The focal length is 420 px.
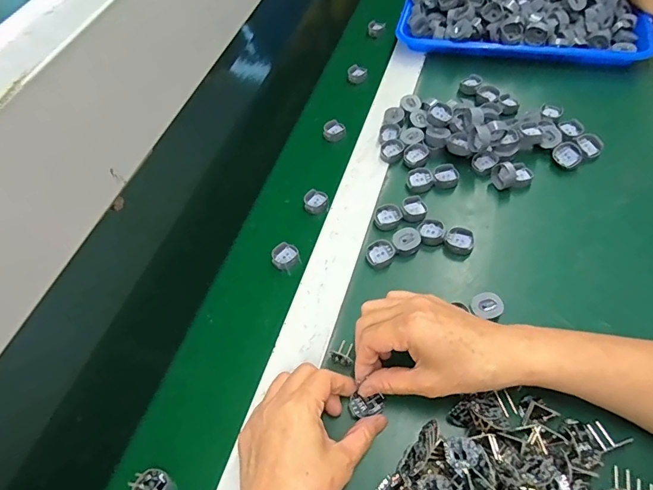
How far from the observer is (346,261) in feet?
1.43

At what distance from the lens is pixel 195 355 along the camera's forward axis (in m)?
0.40

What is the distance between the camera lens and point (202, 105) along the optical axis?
42.70 inches

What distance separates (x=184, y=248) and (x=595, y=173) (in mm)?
830

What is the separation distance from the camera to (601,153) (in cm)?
47.6

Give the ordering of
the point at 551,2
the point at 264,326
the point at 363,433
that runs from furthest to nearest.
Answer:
1. the point at 551,2
2. the point at 264,326
3. the point at 363,433

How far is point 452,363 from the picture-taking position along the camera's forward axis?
301 millimetres

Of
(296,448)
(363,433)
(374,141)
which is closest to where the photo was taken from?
(296,448)

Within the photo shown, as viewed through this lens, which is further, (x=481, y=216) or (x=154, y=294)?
(x=154, y=294)

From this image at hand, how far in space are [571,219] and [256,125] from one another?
996mm

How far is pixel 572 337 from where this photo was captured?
0.32 metres

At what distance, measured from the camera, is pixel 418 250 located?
441 millimetres

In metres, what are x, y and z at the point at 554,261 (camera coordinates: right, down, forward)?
(0.229, 0.017, 0.424)

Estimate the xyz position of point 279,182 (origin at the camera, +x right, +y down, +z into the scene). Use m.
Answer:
(-0.061, -0.081, 0.547)

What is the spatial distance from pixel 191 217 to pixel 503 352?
860 millimetres

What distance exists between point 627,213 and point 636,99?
7.49 inches

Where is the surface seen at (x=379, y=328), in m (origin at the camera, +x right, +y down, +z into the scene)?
(0.041, 0.065, 0.326)

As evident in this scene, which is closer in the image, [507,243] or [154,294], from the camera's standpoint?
[507,243]

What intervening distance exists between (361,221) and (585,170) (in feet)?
0.86

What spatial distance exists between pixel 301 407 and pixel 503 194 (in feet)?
1.05

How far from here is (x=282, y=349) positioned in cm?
39.6

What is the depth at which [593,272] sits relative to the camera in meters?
0.41

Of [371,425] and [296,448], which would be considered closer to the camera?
[296,448]
